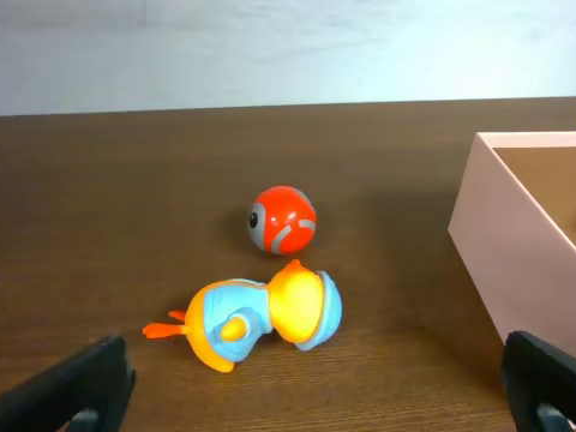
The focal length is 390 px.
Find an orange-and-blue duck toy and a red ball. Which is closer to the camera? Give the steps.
Orange-and-blue duck toy: pixel (240, 307), depth: about 23.7 cm
Red ball: pixel (283, 215), depth: about 31.0 cm
Depths: 23.7 < 31.0
Closer to the camera: orange-and-blue duck toy
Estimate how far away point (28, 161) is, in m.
0.472
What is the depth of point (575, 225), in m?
0.364
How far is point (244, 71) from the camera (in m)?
0.579
